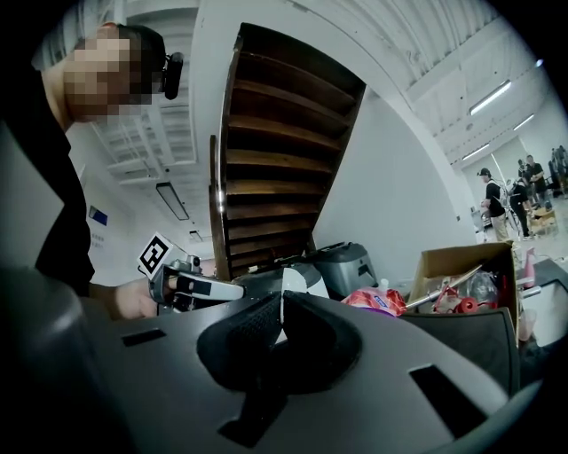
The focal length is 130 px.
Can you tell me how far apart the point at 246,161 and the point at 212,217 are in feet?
3.260

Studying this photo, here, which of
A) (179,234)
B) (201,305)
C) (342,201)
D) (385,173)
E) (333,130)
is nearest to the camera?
(201,305)

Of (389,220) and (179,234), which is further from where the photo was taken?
(179,234)

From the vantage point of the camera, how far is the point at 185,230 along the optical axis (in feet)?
11.311

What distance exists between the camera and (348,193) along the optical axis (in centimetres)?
140.9

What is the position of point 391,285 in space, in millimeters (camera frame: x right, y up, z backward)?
(1072, -586, -1031)

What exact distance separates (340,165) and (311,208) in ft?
2.155

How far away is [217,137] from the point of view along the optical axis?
1116 mm

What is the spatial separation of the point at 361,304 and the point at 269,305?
0.343 metres

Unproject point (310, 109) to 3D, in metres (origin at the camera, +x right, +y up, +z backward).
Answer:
(0.242, 1.009, -0.930)

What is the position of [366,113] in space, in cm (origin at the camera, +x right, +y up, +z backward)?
(88.2, 118.1, -102.4)

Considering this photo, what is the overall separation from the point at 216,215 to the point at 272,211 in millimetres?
786

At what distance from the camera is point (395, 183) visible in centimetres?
96.3

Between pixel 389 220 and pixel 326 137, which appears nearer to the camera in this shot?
pixel 389 220

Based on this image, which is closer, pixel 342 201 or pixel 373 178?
pixel 373 178

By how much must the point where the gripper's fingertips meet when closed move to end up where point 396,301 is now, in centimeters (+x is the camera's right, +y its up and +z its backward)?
(30.2, -14.3, -15.0)

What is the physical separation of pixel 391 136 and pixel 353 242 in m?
1.157

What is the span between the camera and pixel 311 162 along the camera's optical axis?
1.344m

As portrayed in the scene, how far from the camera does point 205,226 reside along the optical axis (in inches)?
147.65

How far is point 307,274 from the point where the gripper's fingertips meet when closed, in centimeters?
65.6

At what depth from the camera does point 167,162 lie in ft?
3.705

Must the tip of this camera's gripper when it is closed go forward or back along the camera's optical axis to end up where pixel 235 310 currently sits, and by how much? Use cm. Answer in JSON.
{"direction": "back", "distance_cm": 3.9}

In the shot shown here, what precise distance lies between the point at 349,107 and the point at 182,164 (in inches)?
76.85

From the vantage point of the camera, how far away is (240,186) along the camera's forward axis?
1.191 meters

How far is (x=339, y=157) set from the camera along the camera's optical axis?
1378 millimetres

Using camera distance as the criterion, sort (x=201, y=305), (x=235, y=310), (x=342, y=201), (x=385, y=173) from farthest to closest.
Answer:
(x=342, y=201)
(x=385, y=173)
(x=201, y=305)
(x=235, y=310)

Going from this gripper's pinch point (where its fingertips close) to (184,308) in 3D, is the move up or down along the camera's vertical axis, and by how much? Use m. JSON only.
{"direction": "down", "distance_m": 0.082}
